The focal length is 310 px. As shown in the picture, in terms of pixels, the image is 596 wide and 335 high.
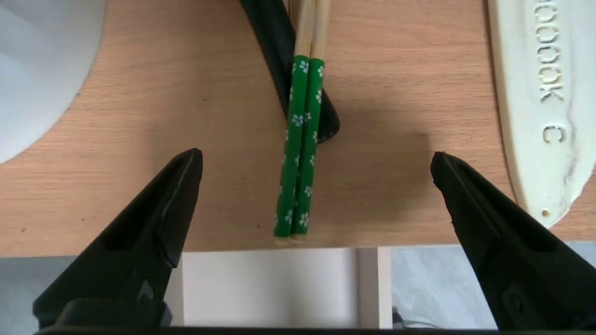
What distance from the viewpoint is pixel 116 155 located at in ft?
0.514

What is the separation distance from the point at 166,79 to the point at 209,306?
1.639ft

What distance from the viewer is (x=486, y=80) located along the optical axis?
15.1 centimetres

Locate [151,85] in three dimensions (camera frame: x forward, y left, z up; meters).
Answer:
(0.158, 0.075, 0.043)

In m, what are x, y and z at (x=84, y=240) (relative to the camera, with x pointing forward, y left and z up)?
(0.156, 0.109, -0.038)

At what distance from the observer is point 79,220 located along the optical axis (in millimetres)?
156

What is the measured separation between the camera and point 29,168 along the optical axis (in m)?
0.156

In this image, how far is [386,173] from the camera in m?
0.156

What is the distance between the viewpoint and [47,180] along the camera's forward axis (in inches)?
6.15

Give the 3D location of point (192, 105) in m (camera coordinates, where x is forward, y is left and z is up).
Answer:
(0.158, 0.054, 0.032)

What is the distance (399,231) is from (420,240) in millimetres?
12

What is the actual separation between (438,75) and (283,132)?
0.269 ft

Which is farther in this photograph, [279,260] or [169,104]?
[279,260]

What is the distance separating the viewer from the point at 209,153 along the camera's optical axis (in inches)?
6.17

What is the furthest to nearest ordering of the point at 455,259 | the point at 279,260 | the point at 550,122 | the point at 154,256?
the point at 455,259
the point at 279,260
the point at 550,122
the point at 154,256

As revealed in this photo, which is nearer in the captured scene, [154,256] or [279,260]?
[154,256]

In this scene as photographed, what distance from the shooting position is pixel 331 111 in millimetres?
146

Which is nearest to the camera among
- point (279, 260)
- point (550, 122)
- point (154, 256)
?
point (154, 256)

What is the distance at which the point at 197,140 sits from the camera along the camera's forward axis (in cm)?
15.7

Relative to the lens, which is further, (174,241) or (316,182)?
(316,182)

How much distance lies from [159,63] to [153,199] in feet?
0.306

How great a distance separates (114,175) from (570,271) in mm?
181
